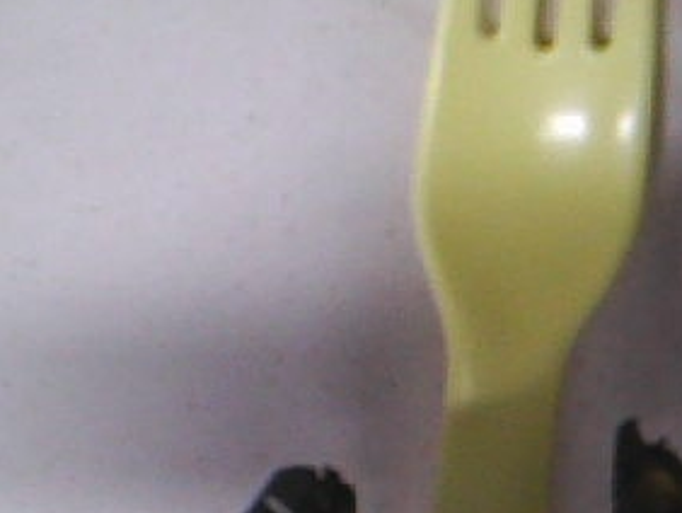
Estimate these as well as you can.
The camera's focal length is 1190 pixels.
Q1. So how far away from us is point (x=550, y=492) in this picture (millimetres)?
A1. 134

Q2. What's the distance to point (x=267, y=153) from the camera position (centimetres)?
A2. 13.7

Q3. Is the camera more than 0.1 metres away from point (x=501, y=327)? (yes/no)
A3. Yes

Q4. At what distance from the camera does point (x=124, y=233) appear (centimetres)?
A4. 14.1

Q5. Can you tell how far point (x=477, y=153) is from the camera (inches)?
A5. 5.0

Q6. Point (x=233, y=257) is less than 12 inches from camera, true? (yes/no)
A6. Yes

